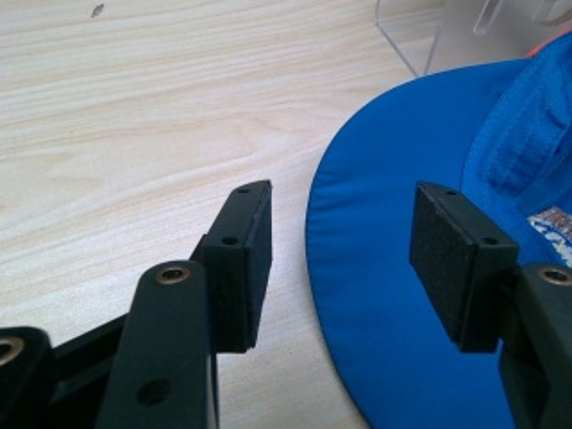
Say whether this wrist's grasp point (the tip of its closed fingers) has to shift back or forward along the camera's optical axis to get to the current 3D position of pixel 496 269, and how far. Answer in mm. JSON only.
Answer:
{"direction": "back", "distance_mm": 37}

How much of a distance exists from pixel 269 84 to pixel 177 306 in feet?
0.588

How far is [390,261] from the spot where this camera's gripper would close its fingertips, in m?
0.050

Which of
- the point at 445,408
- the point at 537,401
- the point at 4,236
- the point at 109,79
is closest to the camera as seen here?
the point at 537,401

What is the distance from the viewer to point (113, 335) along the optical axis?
7.3cm

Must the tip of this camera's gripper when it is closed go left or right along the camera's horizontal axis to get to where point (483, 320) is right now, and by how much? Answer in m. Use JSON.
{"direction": "right", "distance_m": 0.022}

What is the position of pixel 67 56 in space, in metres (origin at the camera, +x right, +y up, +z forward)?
(-0.127, 0.093, 0.237)

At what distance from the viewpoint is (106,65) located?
23.2cm

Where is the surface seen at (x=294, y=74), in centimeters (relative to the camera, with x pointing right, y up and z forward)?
(0.5, 8.2, 22.6)

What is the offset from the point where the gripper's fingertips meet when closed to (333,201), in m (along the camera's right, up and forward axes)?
(0.000, 0.007, 0.041)

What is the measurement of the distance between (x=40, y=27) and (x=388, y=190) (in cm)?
24.0

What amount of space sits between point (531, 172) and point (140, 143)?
0.182 metres

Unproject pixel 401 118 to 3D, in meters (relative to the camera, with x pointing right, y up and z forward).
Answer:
(0.047, 0.039, 0.155)

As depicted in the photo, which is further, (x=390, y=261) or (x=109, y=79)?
(x=109, y=79)

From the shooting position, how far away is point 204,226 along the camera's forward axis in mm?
173

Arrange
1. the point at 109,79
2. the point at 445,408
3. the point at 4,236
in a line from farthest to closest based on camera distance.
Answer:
the point at 109,79 → the point at 4,236 → the point at 445,408

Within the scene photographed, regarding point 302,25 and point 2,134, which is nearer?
point 2,134

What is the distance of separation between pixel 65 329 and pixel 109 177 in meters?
0.071

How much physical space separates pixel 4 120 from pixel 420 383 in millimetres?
232

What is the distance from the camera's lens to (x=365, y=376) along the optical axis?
13.5cm

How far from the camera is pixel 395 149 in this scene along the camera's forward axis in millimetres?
155

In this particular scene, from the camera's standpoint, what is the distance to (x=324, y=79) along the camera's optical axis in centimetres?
22.3

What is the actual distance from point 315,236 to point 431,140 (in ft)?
0.211

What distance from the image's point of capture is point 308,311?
15.2 cm

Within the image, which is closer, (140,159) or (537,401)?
(537,401)

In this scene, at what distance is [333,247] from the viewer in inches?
5.96

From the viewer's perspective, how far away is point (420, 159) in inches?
6.24
